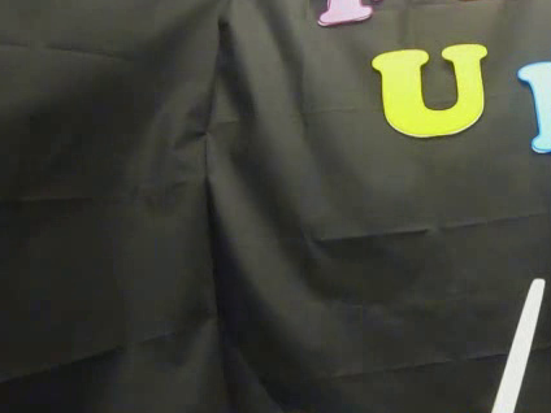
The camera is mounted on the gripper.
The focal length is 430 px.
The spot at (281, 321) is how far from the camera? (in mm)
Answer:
about 1113 mm
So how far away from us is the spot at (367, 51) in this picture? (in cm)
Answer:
about 119.8 cm
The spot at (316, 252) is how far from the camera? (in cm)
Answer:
about 112.1 cm
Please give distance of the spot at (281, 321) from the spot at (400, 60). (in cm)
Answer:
about 89.5 cm
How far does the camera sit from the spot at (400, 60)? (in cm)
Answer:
about 115.6 cm
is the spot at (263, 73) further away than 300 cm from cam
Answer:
no
